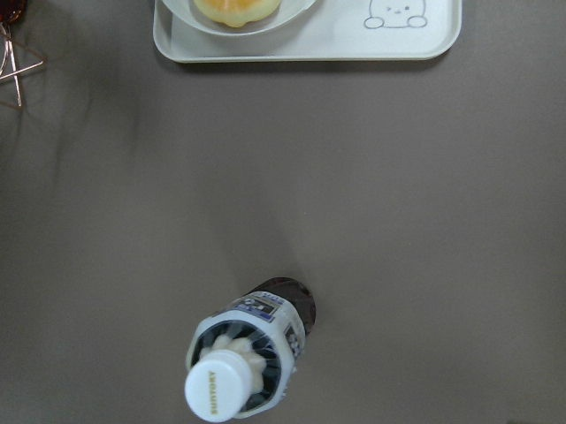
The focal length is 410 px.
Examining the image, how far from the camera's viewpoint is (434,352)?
0.38 metres

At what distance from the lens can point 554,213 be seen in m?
0.37

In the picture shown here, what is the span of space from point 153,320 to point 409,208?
0.28 metres

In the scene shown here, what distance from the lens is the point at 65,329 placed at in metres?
0.44

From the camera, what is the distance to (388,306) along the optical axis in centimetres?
38.9

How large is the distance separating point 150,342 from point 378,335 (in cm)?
23.1

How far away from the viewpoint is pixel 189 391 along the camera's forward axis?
0.736 feet

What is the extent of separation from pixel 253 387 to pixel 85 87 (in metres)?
0.39

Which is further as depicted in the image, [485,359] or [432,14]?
[432,14]

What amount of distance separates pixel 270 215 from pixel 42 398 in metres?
0.32

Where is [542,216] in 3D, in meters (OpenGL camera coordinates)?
(0.236, -0.006, -0.373)

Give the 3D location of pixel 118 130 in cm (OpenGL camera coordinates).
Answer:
(-18.0, 8.8, -44.5)

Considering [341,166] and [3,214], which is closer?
[341,166]

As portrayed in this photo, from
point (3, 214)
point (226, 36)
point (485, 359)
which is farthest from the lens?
point (3, 214)

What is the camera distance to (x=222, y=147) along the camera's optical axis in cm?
42.5

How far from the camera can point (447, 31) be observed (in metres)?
0.40

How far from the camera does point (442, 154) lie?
0.39 meters

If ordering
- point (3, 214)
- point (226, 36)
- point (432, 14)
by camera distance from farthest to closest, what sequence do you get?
point (3, 214) > point (226, 36) > point (432, 14)

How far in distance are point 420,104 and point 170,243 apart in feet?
0.94

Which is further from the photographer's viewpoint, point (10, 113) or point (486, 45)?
point (10, 113)

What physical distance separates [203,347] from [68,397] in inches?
11.08

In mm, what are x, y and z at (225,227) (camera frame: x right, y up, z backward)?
(-61, -17, -419)

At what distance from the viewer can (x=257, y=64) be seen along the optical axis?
42.5 cm
